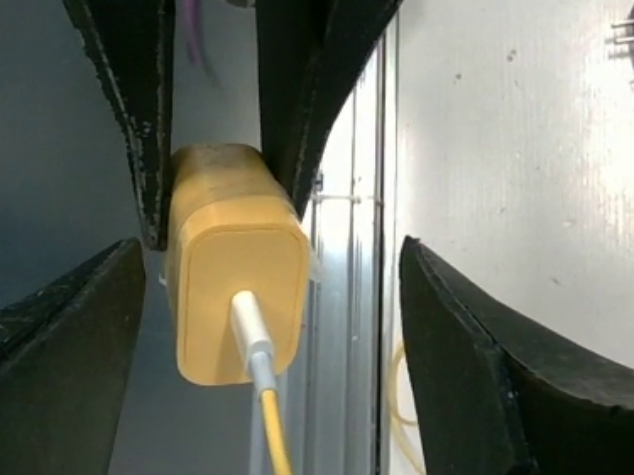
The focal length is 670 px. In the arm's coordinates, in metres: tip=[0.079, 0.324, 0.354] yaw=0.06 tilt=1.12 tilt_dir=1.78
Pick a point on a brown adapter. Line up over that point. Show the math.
Brown adapter: pixel (239, 240)
Spot straight below the gripper: (268, 253)
Gap right in the picture ≈ 0.006 m (measured in the arm's xy plane; from this camera angle, the point appears left of the landing spot)
Gap up in the picture ≈ -0.001 m
Picture right, in the arm's axes = (cos(yaw), sin(yaw)) = (cos(0.06), sin(0.06)) = (0.998, 0.060)
Picture up, in the arm's axes = (-sin(yaw), cos(yaw)) = (-0.060, 0.998)
Move = gap right × picture right + gap up × picture up = 0.006 × (0.998, 0.060) + (-0.001) × (-0.060, 0.998) = (0.006, -0.001) m
New position = tip + move = (0.079, 0.324) + (0.006, -0.001) = (0.085, 0.323) m
Length of the move = √(0.006² + (-0.001)²) = 0.006 m
Lined up before the move (within 0.02 m)? 0.006 < 0.02, so yes
